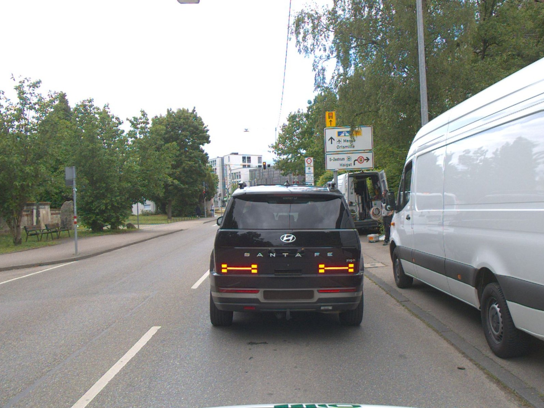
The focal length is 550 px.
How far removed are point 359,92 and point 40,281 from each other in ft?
46.2

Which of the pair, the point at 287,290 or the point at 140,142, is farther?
the point at 140,142

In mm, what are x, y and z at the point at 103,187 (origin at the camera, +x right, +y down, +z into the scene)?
(-9787, -911, 32137)

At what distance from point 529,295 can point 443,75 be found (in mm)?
15420

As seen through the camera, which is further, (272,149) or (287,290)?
(272,149)

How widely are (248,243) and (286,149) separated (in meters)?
58.0

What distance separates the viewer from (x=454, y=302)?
25.9 ft

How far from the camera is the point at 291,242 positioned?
5952mm

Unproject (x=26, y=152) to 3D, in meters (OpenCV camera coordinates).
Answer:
(-9.76, -1.96, 22.10)

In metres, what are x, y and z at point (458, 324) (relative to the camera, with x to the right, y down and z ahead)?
(2.27, 1.40, 6.65)

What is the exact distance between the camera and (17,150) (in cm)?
2451

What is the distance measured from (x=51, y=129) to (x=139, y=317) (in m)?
17.2

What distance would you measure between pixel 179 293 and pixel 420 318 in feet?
13.5

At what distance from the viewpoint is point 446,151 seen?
6.85m

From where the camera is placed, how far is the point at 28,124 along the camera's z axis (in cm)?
2211

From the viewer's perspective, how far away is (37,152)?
21742 millimetres

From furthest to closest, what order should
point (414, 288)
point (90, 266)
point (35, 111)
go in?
point (35, 111), point (90, 266), point (414, 288)

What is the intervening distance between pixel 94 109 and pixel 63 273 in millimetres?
19004

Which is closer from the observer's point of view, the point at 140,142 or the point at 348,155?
the point at 348,155

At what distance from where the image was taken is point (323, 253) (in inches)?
234

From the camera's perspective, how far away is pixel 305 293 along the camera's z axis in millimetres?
5975

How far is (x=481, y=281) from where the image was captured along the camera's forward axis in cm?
575

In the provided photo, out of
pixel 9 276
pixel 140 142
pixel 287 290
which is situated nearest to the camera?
pixel 287 290
